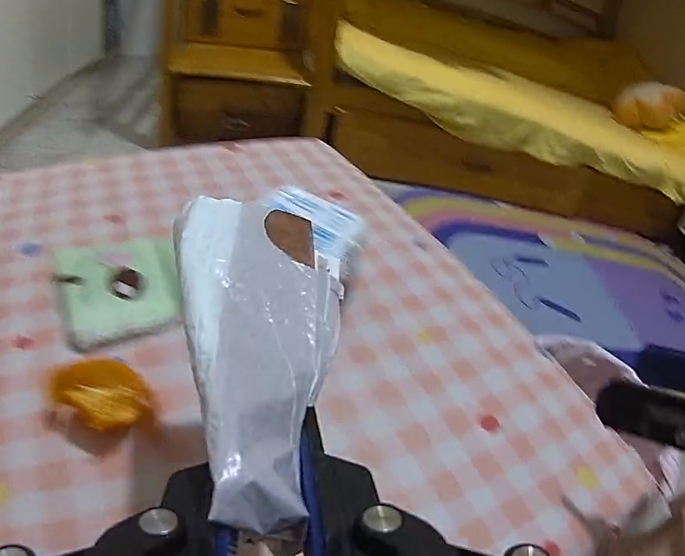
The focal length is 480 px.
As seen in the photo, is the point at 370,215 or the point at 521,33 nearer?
the point at 370,215

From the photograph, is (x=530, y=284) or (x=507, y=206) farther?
(x=507, y=206)

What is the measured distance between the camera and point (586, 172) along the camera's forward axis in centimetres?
149.5

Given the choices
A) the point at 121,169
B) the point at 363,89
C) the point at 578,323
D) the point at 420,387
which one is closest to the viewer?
the point at 420,387

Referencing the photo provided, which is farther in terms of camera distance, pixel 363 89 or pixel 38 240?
pixel 363 89

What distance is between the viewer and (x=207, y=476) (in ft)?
0.27

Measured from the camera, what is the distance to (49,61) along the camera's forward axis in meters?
1.53

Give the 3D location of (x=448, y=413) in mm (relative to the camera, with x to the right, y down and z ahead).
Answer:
(60, 73, 252)

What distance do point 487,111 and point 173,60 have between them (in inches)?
36.82

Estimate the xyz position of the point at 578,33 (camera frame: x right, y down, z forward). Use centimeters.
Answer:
(155.3, -155.3, 250.3)

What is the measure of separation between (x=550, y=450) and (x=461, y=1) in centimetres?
278.6

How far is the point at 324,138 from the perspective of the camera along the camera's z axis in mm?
1402

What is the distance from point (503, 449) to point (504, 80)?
1.75m

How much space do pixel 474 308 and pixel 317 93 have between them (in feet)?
3.68

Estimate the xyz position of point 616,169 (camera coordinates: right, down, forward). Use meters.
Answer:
(0.988, -0.397, 1.481)

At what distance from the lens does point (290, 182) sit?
43.0cm

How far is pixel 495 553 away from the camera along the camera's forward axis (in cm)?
18.8

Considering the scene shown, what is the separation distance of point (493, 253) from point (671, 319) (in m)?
0.67

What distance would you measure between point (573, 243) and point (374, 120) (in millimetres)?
752

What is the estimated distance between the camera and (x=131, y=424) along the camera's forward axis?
202 mm

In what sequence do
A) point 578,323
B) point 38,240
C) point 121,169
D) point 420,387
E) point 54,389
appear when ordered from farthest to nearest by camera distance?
point 578,323 > point 121,169 > point 38,240 > point 420,387 > point 54,389

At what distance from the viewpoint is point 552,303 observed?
1150 millimetres

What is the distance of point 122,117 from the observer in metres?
1.59
